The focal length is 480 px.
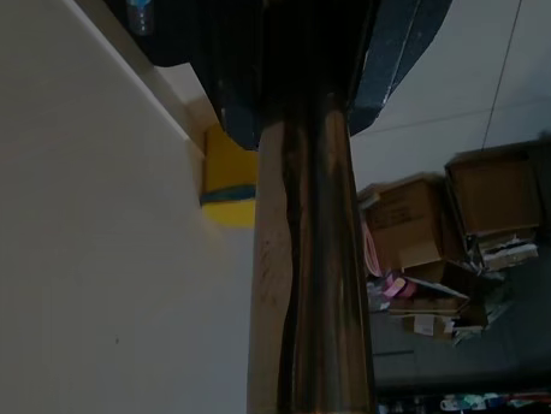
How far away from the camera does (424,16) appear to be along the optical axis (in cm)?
6.8

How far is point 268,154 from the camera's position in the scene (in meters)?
0.074

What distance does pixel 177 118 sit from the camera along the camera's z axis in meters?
1.255

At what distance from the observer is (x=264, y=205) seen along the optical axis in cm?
7.2

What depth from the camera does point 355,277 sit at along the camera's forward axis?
67mm

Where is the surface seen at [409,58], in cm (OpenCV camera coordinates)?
(2.0, -2.3, 7.4)

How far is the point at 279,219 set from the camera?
0.069 m

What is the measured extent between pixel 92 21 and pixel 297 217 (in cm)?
101.7

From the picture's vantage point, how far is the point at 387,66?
7.5cm

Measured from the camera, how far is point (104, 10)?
3.199 ft

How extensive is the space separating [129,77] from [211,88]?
1.067 meters

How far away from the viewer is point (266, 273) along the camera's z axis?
2.67 inches

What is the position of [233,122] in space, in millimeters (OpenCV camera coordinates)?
(-7, -15, 84)

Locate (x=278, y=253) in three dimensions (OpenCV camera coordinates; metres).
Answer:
(0.000, 0.006, 0.068)
